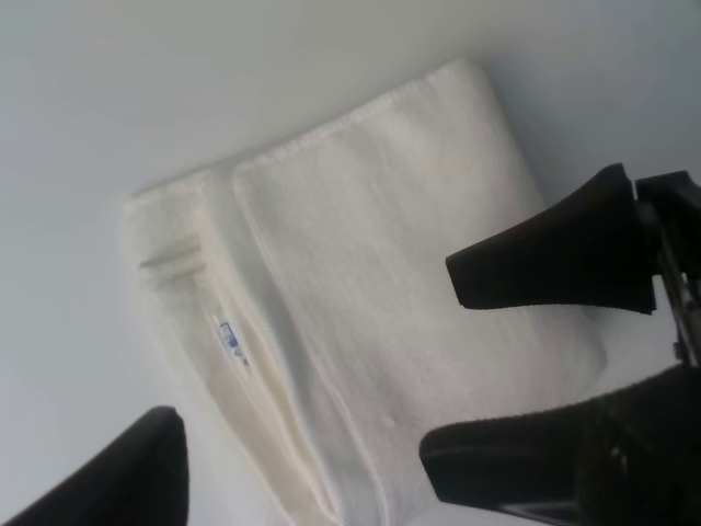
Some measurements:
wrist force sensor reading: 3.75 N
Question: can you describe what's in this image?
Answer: a folded white cloth with a small blue-and-white tag lies on a pale surface, with black gripper fingers at the right and another dark shape at the lower left.

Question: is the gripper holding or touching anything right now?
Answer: it doesn't look like it's holding anything, though its fingers are over the cloth and i can't tell if they're touching it.

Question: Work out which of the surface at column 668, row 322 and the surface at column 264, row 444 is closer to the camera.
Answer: the surface at column 264, row 444

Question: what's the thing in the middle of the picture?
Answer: a folded white cloth

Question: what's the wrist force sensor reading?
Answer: the wrist force sensor reads 3.75 N.

